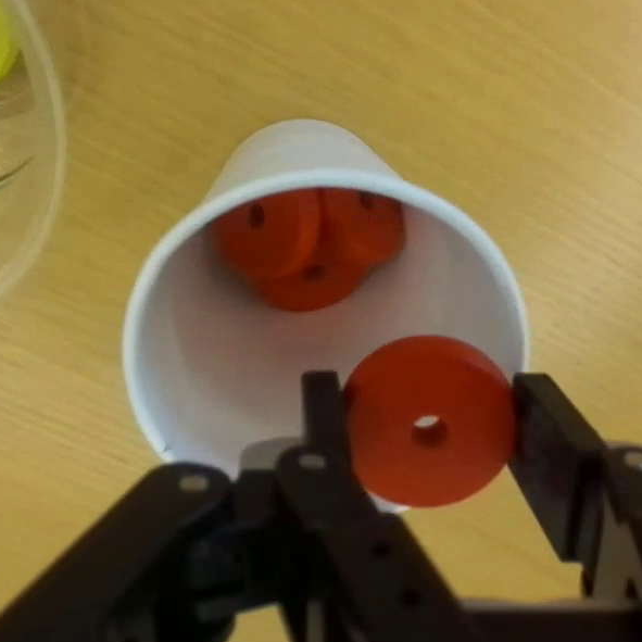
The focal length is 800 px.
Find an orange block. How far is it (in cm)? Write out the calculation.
Location: (429, 381)
Opposite edges: (424, 336), (438, 506)
Size in the image = √((438 - 424)² + (506 - 336)²) = 171 px
Actual size ≈ 3.6 cm
Distance from the camera = focal length · actual size / size in the image = 800 · 3.6 / 171 = 16.8 cm
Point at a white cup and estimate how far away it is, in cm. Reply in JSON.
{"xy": [200, 376], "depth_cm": 21.3}
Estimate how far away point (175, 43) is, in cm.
24.8
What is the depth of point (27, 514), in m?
0.333
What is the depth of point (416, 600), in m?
0.088
